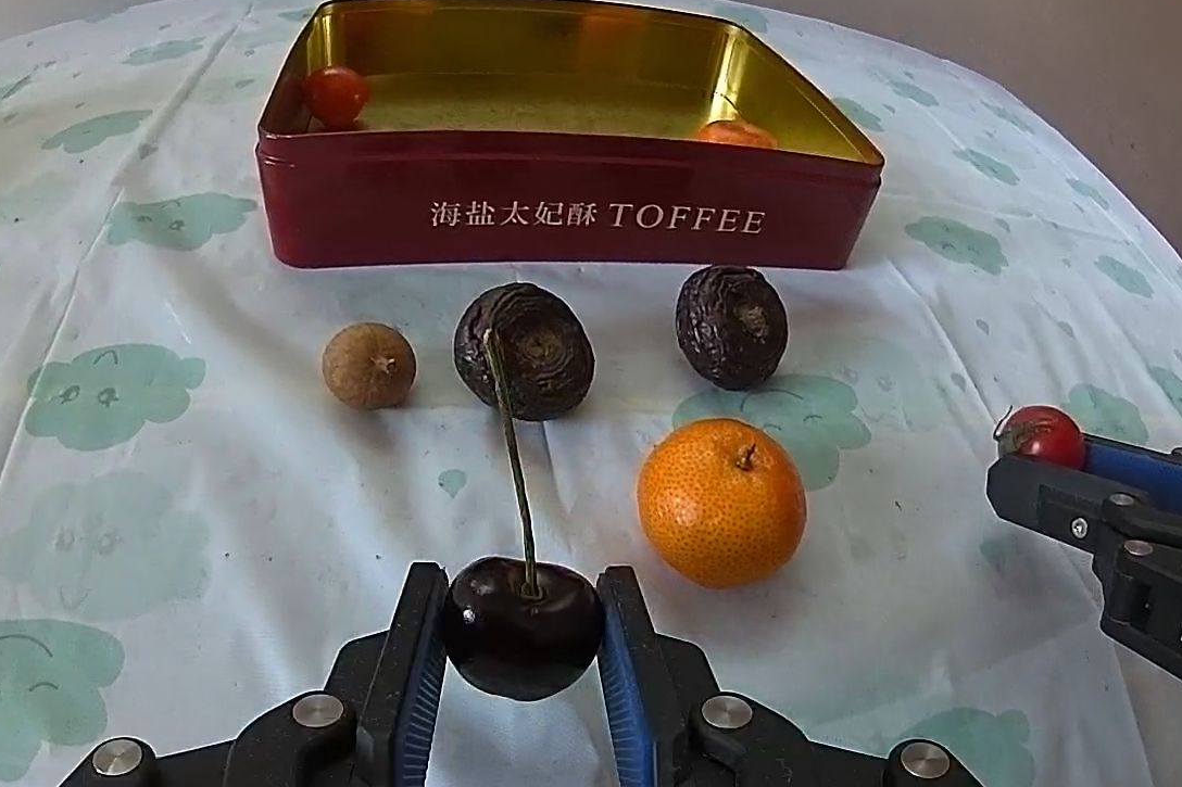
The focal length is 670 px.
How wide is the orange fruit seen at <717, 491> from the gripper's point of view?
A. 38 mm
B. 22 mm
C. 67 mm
A
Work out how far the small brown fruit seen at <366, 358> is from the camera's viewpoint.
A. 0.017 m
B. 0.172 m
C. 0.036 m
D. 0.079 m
B
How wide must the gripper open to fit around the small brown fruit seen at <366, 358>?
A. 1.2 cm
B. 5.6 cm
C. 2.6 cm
C
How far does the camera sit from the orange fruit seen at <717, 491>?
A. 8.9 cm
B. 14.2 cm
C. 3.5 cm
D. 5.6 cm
B
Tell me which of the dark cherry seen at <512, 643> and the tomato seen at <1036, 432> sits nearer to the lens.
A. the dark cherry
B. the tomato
A
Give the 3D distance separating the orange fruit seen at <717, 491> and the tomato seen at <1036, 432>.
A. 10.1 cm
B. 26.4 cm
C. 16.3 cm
A
